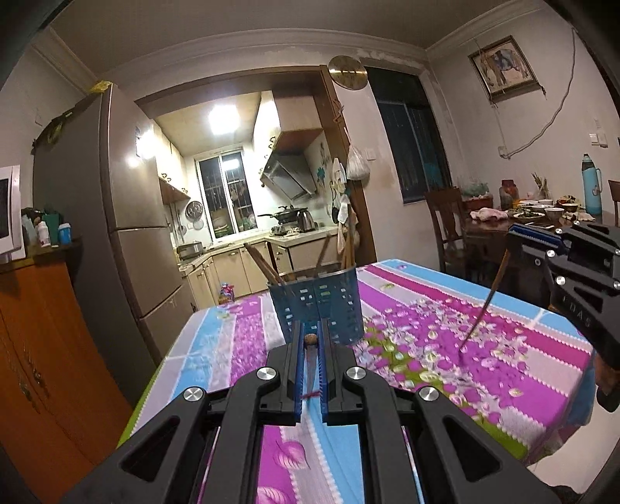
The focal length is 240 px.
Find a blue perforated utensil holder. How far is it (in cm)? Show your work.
Position in the image: (322, 306)
Opposite edges: (278, 320), (361, 304)
Apparent size = sqrt((361 - 278)^2 + (320 - 304)^2) = 85 px
Actual size: about 14.5 cm
Distance from the camera = focal length * actual size / apparent size = 240 * 14.5 / 85 = 40.9 cm
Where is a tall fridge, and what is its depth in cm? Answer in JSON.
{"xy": [128, 233], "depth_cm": 75.6}
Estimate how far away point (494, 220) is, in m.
1.04
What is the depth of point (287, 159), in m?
2.38
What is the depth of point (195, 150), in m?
3.01
